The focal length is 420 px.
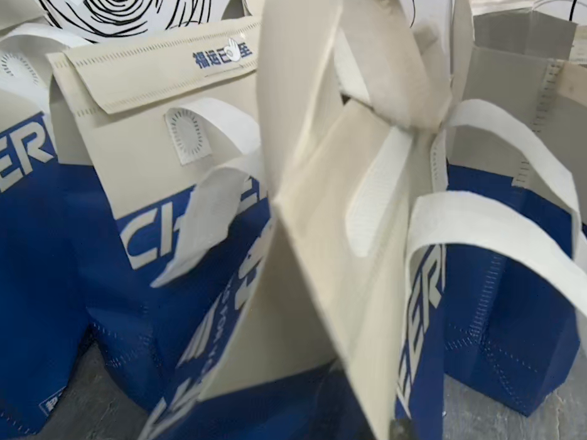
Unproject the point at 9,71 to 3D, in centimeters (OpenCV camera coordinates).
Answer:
(-18.6, -9.6, 33.0)

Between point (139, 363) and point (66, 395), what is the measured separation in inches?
3.77

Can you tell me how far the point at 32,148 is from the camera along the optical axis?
33.7 centimetres

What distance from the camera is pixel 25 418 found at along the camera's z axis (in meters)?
0.366

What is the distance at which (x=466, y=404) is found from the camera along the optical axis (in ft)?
1.152

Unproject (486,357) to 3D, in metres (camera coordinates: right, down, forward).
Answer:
(0.165, 0.110, 0.337)

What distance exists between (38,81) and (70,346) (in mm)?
194

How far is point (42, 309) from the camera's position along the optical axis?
1.202ft

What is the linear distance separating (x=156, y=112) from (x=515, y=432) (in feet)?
1.140

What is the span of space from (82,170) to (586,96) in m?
0.294

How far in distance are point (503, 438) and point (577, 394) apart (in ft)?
0.293

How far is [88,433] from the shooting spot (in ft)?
1.216

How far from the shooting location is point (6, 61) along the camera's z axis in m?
0.331

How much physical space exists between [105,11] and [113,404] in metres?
0.473

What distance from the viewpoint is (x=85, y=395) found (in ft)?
1.303

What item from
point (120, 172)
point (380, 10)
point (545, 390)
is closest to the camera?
point (380, 10)

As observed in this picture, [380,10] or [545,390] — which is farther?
[545,390]

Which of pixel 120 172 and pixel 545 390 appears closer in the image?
pixel 120 172

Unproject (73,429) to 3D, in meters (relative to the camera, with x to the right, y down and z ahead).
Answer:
(-0.160, 0.148, 0.375)

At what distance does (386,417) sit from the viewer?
77 mm

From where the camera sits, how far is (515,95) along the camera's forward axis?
24.5 cm

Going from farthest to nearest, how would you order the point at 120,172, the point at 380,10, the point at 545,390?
the point at 545,390
the point at 120,172
the point at 380,10
